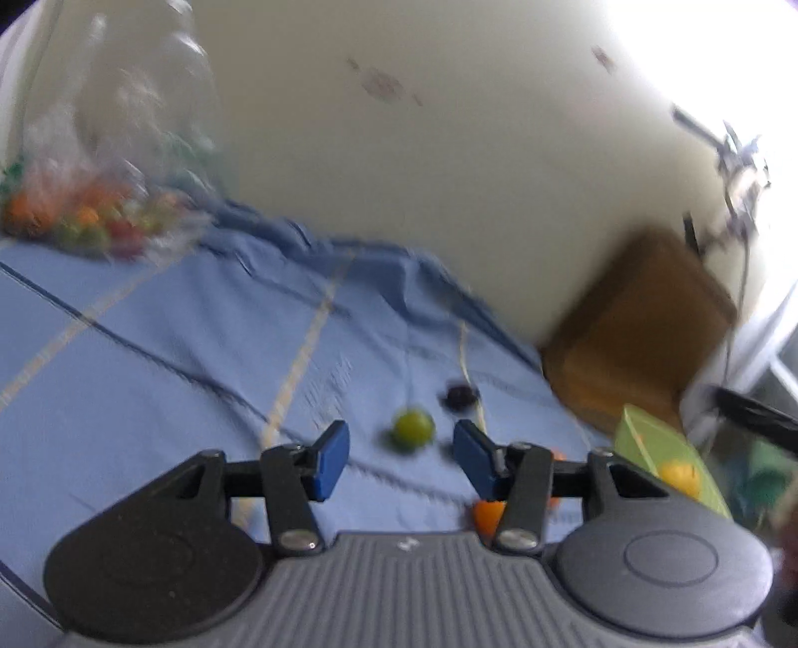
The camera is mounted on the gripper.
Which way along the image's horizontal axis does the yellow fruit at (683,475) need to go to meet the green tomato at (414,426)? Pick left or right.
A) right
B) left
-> B)
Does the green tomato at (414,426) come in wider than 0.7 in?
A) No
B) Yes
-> B)
